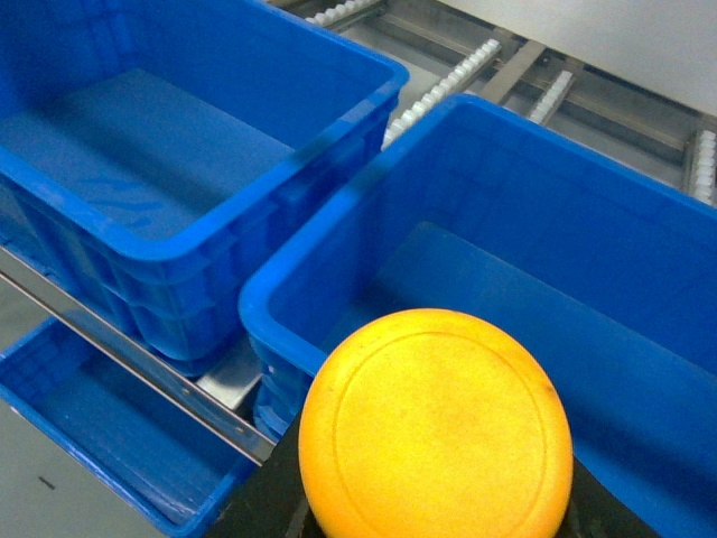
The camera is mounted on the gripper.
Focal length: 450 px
The camera depth at the spot at pixel (348, 353) is 3 inches.
The spot at pixel (117, 404) has a depth from the camera of 33 inches.
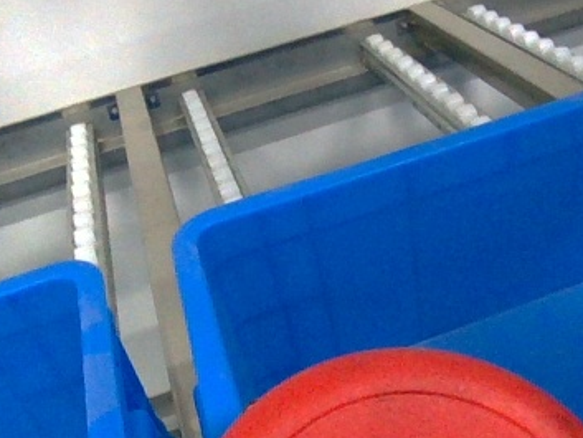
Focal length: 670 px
The camera depth at the metal flow rack at (146, 195) is 28 inches.
The spot at pixel (50, 142) has a depth from the camera of 39 inches.
